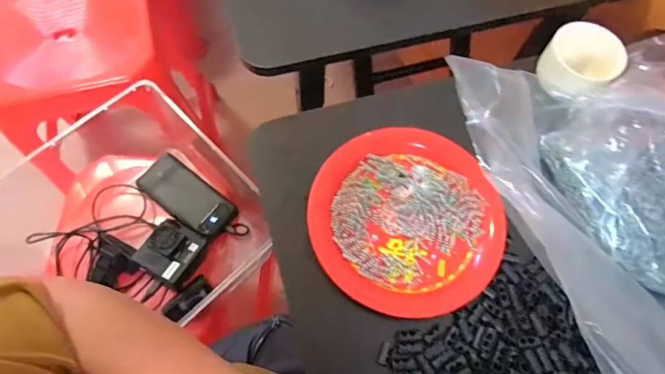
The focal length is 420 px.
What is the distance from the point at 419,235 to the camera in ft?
1.222

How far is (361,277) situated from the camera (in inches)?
13.93

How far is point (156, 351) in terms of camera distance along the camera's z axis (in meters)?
0.252

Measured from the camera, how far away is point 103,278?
0.596 metres

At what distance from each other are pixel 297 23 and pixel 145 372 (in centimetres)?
52.0

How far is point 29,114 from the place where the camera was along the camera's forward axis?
0.764 m

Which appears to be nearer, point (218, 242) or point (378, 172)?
point (378, 172)

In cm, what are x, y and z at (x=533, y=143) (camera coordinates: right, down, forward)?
(18.3, -4.0, 38.4)

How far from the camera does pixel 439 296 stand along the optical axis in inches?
13.90

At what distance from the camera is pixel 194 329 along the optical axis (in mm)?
582

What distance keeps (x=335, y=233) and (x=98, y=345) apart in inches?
7.53

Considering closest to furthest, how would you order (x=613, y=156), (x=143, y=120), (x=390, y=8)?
(x=613, y=156) < (x=390, y=8) < (x=143, y=120)

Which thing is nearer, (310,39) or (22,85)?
(310,39)

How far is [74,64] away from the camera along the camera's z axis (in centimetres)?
80.8

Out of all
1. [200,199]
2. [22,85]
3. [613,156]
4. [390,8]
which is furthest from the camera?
[22,85]

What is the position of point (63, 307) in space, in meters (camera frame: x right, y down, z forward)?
(-0.165, 0.074, 0.260)

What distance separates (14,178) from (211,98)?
0.531m

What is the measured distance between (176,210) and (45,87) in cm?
37.2

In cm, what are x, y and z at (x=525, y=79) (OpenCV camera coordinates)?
(17.6, -9.8, 38.4)

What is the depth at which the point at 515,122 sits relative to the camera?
0.380 meters

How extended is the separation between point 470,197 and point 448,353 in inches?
5.34

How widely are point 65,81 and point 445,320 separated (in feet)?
2.646

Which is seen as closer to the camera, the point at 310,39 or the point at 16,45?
the point at 310,39
